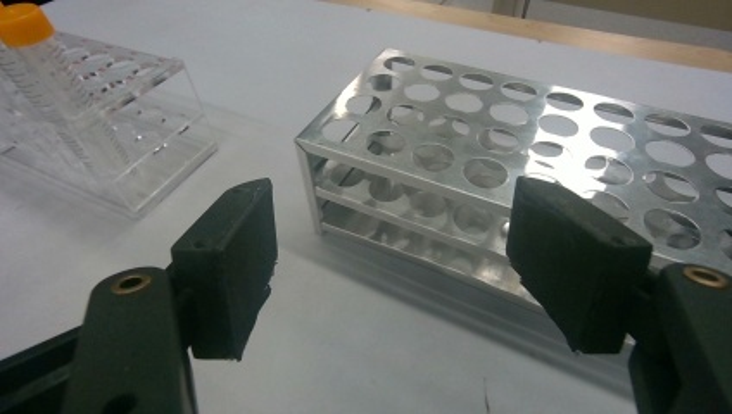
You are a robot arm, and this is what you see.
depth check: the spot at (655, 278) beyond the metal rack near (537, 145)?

No

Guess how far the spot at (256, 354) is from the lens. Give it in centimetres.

Roughly 18.4 centimetres

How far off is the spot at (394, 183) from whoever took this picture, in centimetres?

Roughly 18.1 centimetres

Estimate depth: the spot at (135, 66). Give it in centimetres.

Roughly 23.6 centimetres

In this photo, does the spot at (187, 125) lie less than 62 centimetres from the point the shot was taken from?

Yes

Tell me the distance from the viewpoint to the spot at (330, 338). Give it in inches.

Roughly 7.4 inches

